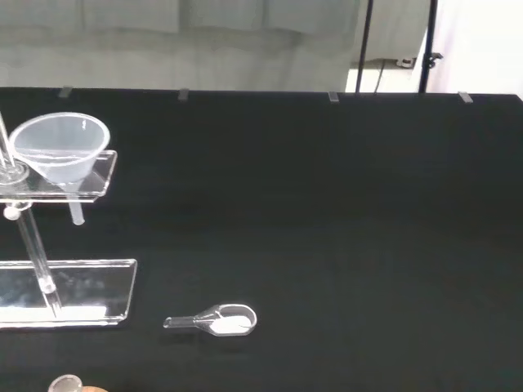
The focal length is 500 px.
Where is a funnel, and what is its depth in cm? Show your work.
Location: (60, 144)
Edges: (37, 173), (77, 113)
Apparent size = √((77 − 37)² + (173 − 113)²) = 72 px
True size ≈ 7.5 cm
Depth = focal length × true size ÷ apparent size = 500 × 7.5 ÷ 72 = 52.1 cm
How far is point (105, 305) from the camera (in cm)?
60.5
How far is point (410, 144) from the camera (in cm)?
91.9
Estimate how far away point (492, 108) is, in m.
1.04
